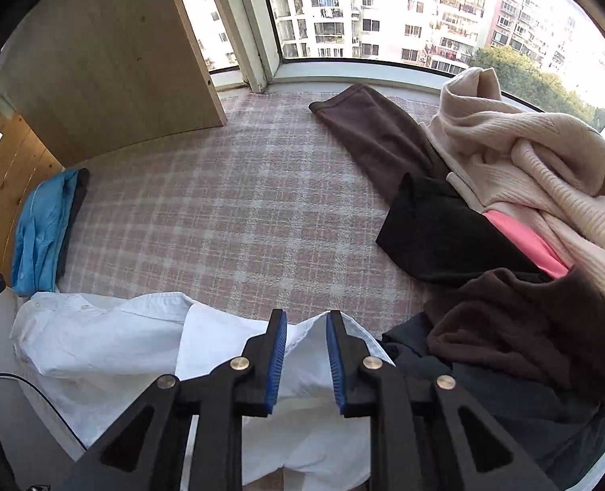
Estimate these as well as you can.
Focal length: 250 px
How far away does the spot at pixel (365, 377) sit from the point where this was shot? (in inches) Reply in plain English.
Along the camera's viewing axis, the spot at pixel (365, 377) is 2.7 inches out.
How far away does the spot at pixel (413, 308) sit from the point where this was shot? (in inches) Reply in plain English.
Along the camera's viewing axis, the spot at pixel (413, 308) is 8.2 inches out.
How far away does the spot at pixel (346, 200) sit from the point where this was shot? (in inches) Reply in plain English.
Along the camera's viewing axis, the spot at pixel (346, 200) is 10.2 inches out.
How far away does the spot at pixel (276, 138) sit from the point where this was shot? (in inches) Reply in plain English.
Along the camera's viewing axis, the spot at pixel (276, 138) is 12.0 inches out.
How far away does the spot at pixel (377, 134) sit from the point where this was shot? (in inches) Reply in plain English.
Along the camera's viewing axis, the spot at pixel (377, 134) is 10.8 inches out.
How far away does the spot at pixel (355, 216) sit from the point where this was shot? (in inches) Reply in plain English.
Along the camera's viewing axis, the spot at pixel (355, 216) is 9.9 inches out.
